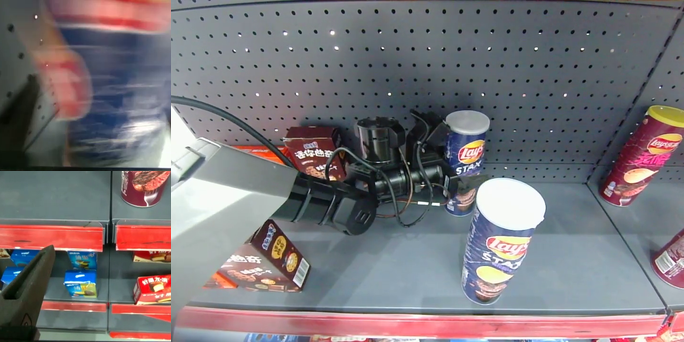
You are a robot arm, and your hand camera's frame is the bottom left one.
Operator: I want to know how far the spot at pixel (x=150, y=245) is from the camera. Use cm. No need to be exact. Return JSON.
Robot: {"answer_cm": 24}
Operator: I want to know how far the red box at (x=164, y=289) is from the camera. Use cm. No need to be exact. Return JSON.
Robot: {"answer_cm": 47}
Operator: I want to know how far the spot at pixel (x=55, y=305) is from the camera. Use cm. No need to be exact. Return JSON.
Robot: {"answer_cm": 61}
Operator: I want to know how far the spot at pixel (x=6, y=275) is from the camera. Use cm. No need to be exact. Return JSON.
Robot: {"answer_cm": 51}
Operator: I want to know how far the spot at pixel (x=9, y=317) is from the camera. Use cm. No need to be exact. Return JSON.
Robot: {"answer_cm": 7}
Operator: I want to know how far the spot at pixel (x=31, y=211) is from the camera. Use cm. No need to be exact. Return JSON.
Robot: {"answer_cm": 27}
